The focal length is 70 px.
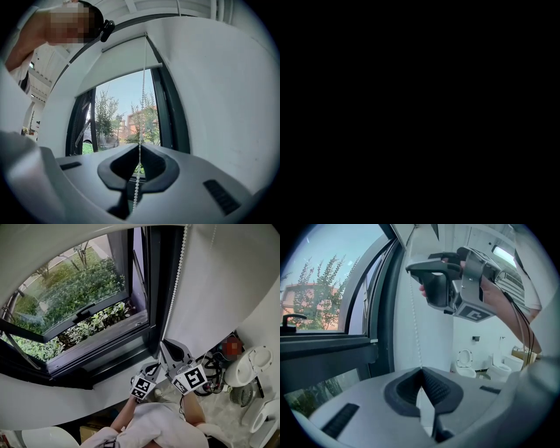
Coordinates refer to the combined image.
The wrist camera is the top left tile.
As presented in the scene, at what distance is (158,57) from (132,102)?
0.372 meters

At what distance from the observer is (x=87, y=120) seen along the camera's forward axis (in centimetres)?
56.1

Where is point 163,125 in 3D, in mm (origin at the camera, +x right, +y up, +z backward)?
(88, -57, -237)

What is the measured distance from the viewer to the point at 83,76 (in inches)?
21.19

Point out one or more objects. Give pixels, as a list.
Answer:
- white roller blind (120,61)

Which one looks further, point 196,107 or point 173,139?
point 173,139

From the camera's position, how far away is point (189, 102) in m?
0.153

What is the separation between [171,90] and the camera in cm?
24.1

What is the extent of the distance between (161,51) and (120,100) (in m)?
0.465

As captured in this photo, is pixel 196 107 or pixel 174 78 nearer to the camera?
pixel 196 107

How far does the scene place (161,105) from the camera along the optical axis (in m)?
0.268

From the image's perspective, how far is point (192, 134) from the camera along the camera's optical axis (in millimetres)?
146

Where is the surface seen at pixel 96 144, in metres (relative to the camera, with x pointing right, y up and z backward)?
(-0.441, -0.350, -0.556)

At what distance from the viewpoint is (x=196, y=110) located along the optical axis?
0.124 metres

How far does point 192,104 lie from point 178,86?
4.25 inches

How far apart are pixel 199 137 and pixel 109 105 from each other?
2.084 feet

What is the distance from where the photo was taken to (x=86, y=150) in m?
0.737

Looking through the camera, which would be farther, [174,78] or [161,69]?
[161,69]
